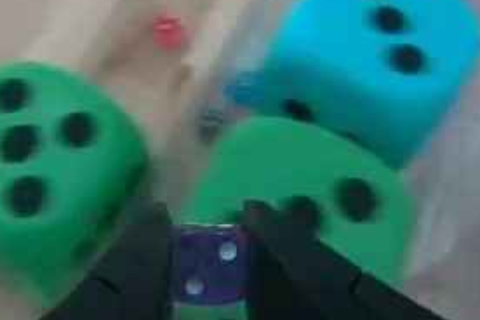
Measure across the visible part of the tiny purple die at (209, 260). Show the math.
Real span ~ 1.4 cm
Opposite edges: (209, 226), (209, 305)
Span in the image = 305 - 226 = 79 px
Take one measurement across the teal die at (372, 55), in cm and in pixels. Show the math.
Real span ~ 7.7 cm
Opposite edges: (286, 17), (458, 94)
Span in the image = sqrt((458 - 286)**2 + (94 - 17)**2) = 188 px
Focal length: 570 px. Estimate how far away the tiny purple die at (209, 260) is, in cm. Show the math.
Distance = focal length * real span / span in the image = 570 * 1.4 / 79 = 10.1 cm
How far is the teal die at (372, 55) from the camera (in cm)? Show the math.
Distance = focal length * real span / span in the image = 570 * 7.7 / 188 = 23.3 cm
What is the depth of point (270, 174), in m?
0.206
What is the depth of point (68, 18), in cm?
35.3
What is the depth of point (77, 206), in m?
0.206
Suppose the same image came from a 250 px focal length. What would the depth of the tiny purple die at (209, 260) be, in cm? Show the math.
Distance = focal length * real span / span in the image = 250 * 1.4 / 79 = 4.4 cm
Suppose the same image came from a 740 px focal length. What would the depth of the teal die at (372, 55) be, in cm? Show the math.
Distance = focal length * real span / span in the image = 740 * 7.7 / 188 = 30.3 cm
